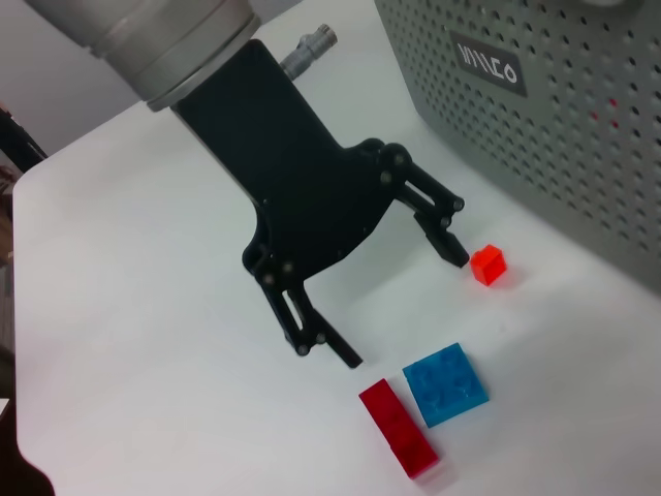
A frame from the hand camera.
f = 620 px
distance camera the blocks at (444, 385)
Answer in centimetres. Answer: It's roughly 30.1 centimetres from the lens.
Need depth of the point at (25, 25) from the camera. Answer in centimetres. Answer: Depth: 73.7 centimetres.
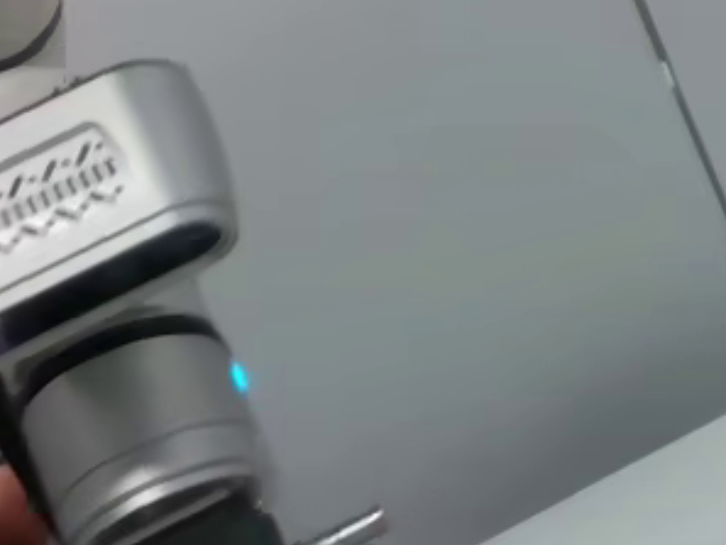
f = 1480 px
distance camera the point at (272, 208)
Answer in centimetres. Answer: It's roughly 83.3 centimetres from the lens.
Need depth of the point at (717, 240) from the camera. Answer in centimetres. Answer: Depth: 83.6 centimetres.
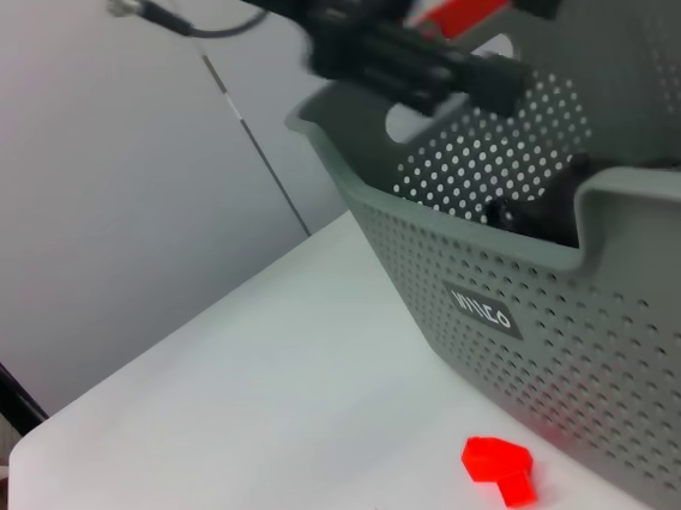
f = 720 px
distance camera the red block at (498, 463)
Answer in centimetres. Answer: It's roughly 38.8 centimetres from the lens.
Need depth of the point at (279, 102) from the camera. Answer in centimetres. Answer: Depth: 84.4 centimetres.
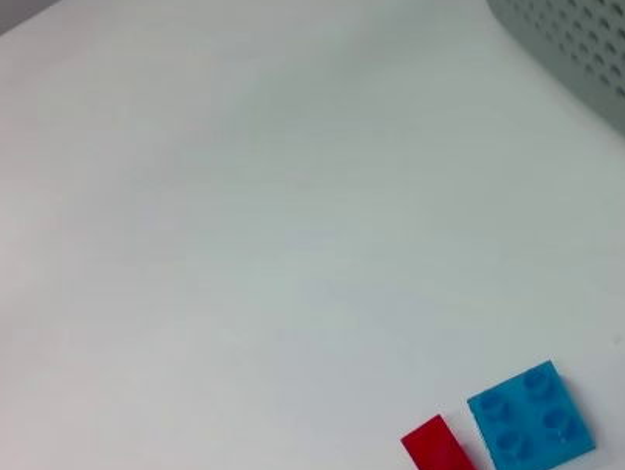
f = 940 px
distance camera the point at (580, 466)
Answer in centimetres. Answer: It's roughly 29.0 centimetres from the lens.
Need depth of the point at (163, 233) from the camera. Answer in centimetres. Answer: Depth: 46.1 centimetres.
